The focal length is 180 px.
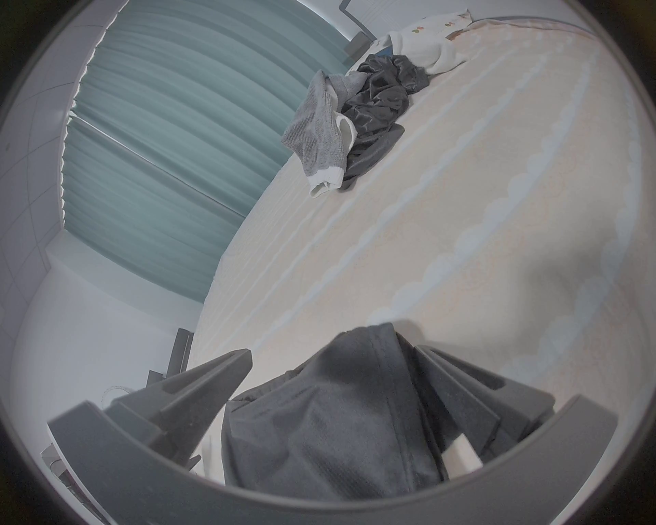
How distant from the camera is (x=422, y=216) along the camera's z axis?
132 millimetres

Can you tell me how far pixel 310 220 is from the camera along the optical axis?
0.955 feet

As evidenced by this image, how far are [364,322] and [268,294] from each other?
0.202m

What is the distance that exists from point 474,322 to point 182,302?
2.908m

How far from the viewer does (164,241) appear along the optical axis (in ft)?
4.897

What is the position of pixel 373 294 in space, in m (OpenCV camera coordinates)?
(0.037, 0.025, 0.137)

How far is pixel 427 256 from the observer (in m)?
0.116

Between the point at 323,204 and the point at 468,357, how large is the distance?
0.273 m

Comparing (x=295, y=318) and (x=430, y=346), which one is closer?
(x=430, y=346)

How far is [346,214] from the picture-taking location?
0.714 feet

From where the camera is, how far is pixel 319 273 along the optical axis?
205 mm

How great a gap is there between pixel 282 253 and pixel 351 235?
6.78 inches

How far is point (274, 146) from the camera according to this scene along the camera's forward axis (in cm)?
122.5

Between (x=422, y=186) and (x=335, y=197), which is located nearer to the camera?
(x=422, y=186)

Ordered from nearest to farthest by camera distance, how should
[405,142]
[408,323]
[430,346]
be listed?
[430,346], [408,323], [405,142]

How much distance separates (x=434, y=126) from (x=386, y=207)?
132 mm

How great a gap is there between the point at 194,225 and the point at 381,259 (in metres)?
1.951

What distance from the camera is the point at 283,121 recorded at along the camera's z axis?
111.0 centimetres

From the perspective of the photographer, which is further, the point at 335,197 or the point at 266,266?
the point at 266,266

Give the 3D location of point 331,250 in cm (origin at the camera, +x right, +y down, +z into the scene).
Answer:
(0.5, -1.4, 20.8)

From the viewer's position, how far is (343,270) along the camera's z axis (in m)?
0.177

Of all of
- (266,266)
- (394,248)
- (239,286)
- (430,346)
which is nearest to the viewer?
(430,346)

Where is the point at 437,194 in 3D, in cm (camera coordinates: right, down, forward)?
(9.2, -5.7, 12.9)
